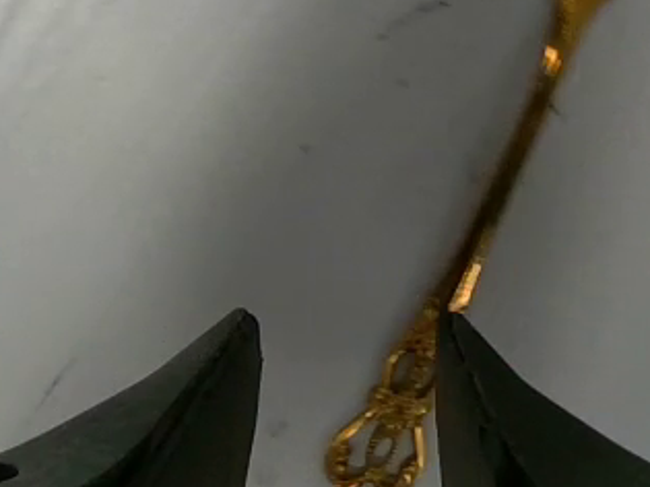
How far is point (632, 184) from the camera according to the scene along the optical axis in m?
0.179

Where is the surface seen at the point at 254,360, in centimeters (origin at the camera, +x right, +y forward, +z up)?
(-1.2, 14.3, -2.0)

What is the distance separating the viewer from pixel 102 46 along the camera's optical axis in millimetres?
159

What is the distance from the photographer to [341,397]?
0.643 ft

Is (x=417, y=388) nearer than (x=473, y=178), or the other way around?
(x=473, y=178)

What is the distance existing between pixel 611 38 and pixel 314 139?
66mm

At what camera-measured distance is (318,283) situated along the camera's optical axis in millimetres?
183

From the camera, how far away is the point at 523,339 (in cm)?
19.3

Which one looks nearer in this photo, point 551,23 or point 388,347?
point 551,23

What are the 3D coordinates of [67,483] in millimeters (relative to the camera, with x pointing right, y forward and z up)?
(-23, 73, -21)

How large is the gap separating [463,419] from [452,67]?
0.084 metres

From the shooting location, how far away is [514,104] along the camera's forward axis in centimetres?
16.9

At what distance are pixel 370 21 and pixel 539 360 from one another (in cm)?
9.2

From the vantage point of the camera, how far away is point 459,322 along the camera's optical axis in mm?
137

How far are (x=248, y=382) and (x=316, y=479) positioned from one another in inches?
3.07

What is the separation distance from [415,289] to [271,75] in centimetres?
5.9

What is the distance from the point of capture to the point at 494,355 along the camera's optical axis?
0.378ft

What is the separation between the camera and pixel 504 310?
0.622 feet

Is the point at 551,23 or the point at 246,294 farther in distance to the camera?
the point at 246,294

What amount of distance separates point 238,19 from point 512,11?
0.180 ft

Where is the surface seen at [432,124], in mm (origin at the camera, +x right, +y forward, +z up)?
(23, 170, 25)
